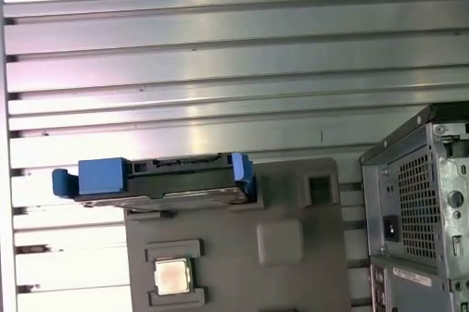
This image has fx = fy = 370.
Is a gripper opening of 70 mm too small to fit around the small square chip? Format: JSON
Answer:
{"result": false}
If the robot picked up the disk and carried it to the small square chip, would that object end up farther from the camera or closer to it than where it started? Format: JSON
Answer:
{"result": "farther"}
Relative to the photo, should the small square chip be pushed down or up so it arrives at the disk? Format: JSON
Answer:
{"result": "up"}
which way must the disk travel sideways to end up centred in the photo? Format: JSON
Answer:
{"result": "right"}
